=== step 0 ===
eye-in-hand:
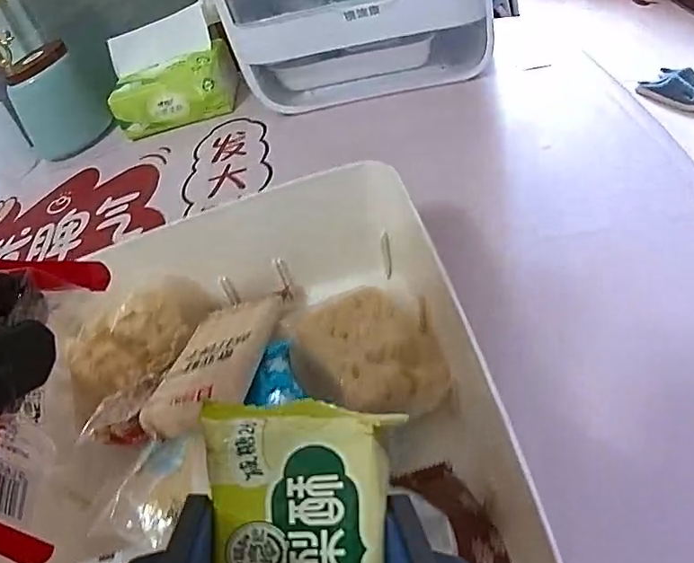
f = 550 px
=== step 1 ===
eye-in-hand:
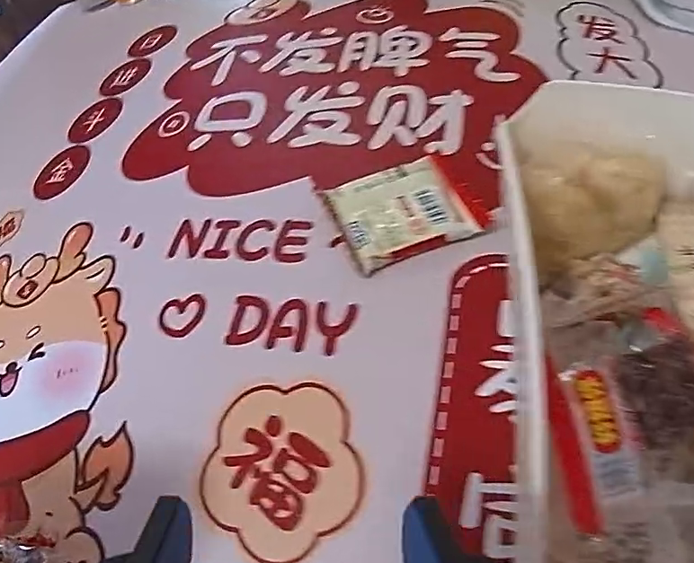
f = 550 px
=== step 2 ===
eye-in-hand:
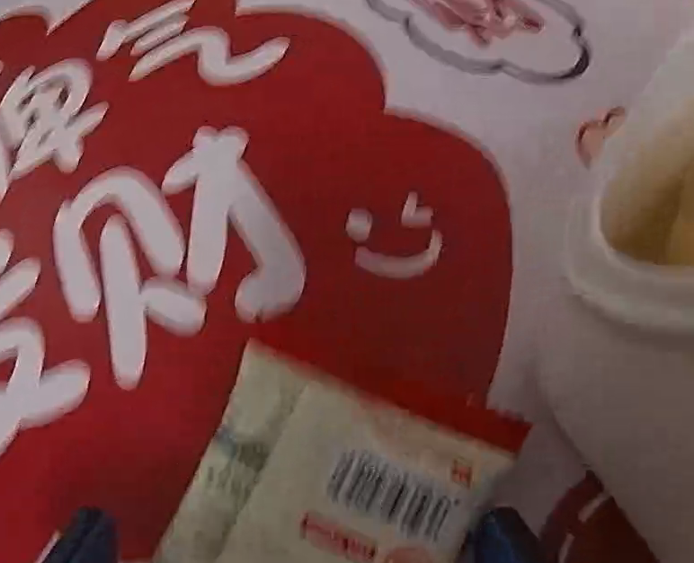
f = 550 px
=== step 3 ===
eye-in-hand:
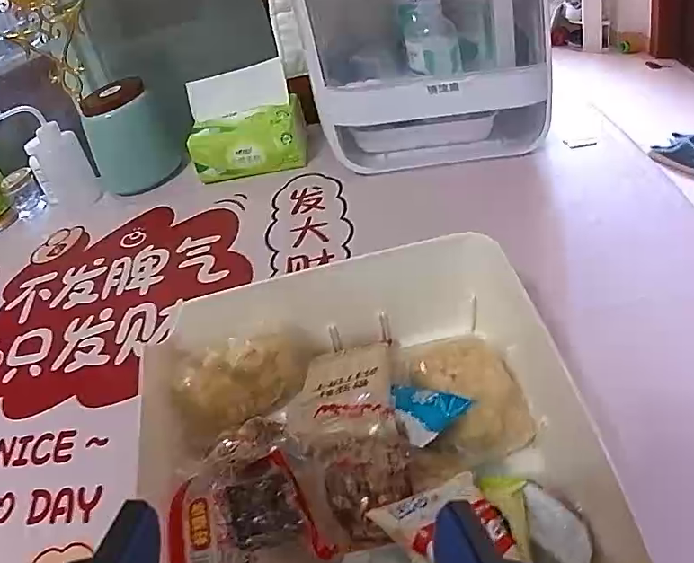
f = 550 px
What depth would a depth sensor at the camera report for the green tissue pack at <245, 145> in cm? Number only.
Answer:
61.9
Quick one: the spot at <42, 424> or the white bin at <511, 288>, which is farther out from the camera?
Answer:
spot at <42, 424>
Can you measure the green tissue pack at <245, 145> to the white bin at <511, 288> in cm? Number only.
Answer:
39.0
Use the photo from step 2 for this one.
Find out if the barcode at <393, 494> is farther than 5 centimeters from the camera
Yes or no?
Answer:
Yes
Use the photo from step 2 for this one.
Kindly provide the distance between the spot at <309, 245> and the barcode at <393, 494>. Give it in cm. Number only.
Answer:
7.3
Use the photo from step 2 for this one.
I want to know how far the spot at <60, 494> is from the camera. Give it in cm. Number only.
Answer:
12.2
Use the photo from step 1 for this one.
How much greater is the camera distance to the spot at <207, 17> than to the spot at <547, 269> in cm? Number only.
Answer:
28.2
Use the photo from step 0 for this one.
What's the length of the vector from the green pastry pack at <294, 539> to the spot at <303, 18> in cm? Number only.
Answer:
45.6
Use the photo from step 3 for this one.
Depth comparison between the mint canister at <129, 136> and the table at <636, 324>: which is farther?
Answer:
mint canister
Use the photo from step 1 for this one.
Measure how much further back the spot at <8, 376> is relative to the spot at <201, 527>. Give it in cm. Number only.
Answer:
7.0
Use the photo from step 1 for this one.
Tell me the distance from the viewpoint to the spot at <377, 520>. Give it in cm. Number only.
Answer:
22.5
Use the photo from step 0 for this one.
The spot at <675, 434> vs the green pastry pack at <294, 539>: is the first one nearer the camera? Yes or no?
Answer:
No
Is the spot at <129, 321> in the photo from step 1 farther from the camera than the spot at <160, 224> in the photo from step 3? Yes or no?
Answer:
No
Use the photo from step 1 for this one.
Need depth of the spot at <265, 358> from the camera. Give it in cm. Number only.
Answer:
28.2
